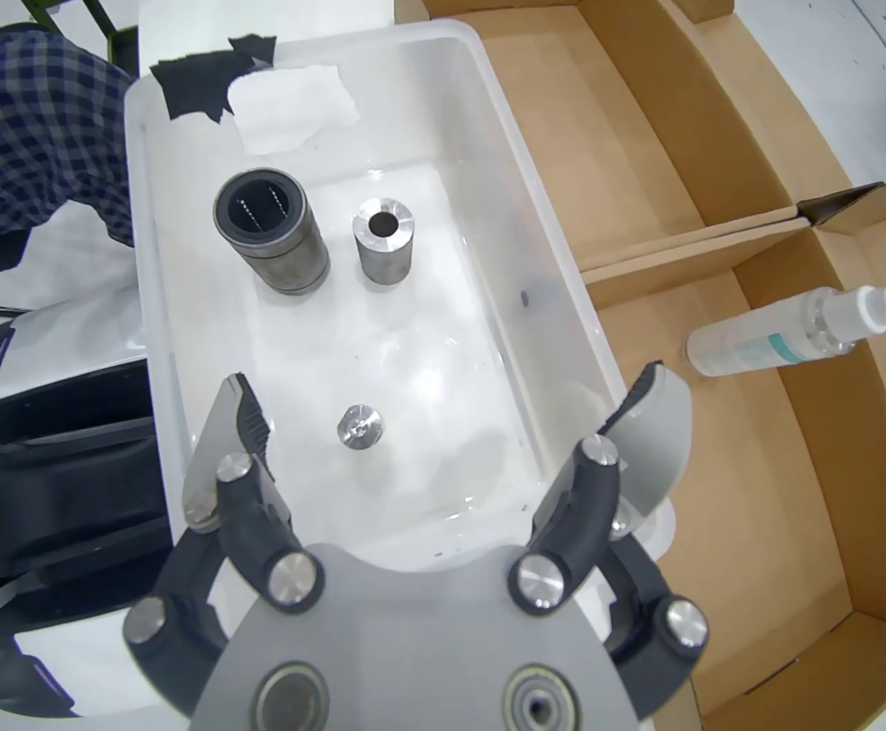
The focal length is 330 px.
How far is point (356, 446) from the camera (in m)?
0.186
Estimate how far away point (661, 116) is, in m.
0.286
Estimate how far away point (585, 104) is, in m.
0.298
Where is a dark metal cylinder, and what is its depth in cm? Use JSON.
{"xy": [263, 212], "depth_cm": 20.8}
